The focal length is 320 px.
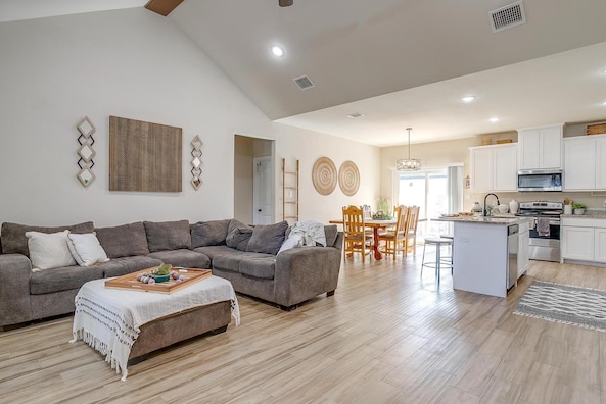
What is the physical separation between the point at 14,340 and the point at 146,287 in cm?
135

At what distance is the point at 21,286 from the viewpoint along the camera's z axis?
305 centimetres

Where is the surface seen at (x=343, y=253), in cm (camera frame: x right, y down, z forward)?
(84, 106, 656)

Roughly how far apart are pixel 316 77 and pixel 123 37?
2.76m

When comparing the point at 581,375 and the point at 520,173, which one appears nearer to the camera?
the point at 581,375

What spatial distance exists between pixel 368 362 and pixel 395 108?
14.1ft

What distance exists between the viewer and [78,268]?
3415 millimetres

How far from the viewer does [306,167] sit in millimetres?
7178

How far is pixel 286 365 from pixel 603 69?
4.80 m

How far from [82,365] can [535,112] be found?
22.9 ft

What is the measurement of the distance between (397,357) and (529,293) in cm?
274

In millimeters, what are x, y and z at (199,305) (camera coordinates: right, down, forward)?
(-871, 878, 2739)

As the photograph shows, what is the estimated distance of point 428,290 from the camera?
423 centimetres

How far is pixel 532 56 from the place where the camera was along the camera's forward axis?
339cm

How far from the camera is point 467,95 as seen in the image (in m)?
4.68

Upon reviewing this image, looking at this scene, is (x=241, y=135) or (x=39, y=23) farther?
(x=241, y=135)

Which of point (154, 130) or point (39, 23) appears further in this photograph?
point (154, 130)

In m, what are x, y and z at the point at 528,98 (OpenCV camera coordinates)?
(3.38, -1.55, 4.71)

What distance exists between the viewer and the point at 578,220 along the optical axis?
5.75 metres

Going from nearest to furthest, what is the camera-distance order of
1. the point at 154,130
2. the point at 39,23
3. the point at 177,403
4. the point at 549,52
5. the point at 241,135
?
the point at 177,403, the point at 549,52, the point at 39,23, the point at 154,130, the point at 241,135

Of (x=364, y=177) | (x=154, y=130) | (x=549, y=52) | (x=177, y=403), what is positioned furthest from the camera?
(x=364, y=177)

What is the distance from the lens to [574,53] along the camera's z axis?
3.29 meters

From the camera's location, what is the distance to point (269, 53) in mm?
4828
